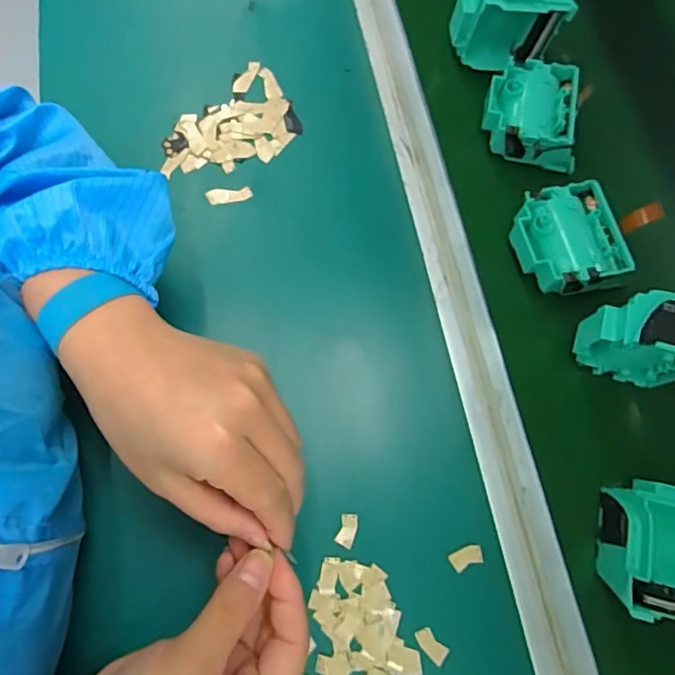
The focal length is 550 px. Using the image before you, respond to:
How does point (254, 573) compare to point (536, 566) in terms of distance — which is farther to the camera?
point (536, 566)

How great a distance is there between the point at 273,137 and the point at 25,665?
396mm

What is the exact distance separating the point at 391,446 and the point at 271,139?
26.8cm

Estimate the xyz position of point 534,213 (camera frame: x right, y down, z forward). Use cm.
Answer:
(13.9, -9.2, 41.9)

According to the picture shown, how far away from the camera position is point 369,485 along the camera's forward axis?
1.259ft

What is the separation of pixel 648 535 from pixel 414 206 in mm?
268

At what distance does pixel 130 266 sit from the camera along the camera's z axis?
0.986 ft

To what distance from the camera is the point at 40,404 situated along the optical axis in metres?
0.262

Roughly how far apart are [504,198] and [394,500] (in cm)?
26.2

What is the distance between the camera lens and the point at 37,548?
23.5 centimetres

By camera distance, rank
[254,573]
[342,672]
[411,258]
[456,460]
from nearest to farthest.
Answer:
[254,573] → [342,672] → [456,460] → [411,258]

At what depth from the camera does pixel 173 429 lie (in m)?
0.235

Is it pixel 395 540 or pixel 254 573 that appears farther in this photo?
pixel 395 540

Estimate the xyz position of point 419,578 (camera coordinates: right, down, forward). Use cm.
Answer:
(4.9, 15.2, 36.8)

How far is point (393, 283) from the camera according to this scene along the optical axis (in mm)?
431

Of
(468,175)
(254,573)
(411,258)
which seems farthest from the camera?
(468,175)

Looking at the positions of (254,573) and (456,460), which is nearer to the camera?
(254,573)

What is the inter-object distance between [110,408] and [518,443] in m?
0.280

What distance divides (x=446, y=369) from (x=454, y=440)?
0.051m

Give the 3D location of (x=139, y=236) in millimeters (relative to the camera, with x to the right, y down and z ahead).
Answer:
(-117, -60, 305)

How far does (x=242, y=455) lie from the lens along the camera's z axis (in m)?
0.241

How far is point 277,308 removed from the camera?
0.420 metres

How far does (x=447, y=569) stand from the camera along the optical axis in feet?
1.219
